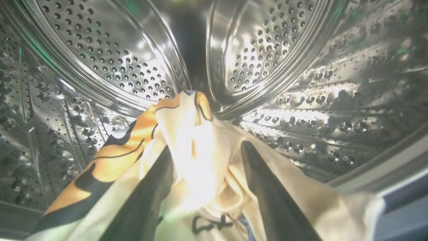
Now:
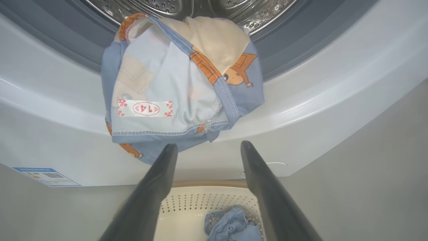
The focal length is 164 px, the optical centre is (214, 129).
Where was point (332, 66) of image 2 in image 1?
out of view
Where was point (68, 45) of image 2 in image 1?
out of view
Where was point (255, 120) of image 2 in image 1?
out of view
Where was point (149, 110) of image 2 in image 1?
out of view
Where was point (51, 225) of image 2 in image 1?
out of view
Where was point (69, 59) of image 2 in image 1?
out of view
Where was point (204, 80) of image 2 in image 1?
out of view
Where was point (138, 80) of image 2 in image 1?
out of view
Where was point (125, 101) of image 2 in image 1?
out of view
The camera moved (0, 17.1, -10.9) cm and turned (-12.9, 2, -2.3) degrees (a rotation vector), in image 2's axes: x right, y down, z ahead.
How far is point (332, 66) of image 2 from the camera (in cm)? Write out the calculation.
Same point in image 1: out of view, so can't triangulate
Estimated depth ≈ 18.4 cm
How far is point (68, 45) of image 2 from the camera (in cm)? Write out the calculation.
Same point in image 1: out of view, so can't triangulate
Estimated depth ≈ 13.3 cm
